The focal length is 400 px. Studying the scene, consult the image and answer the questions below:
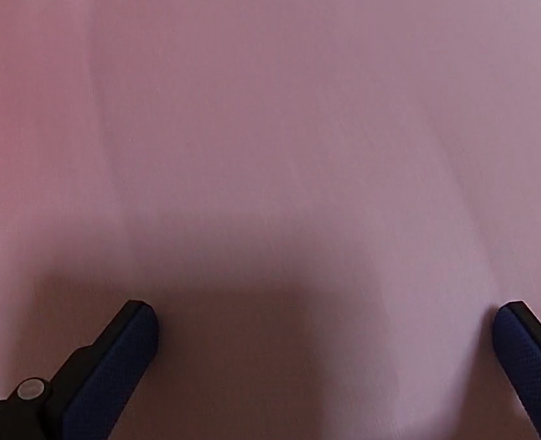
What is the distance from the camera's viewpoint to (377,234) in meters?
0.131

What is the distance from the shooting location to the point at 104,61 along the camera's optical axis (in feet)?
0.546

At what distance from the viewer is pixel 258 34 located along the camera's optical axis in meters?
0.160

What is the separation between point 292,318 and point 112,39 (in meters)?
0.150

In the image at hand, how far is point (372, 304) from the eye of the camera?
124 millimetres

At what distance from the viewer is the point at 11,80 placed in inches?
6.77

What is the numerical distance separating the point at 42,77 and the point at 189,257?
12.6 centimetres

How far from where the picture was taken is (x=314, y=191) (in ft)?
0.455

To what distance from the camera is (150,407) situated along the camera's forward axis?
4.89 inches

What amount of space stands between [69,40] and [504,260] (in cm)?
21.9

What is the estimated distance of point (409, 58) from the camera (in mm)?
148

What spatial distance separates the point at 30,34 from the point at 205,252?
167mm

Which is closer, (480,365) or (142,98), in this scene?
(480,365)

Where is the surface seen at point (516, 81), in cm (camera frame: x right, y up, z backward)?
(10.3, 5.8, -13.9)

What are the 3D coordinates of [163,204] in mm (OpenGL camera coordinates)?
(-40, 5, -145)

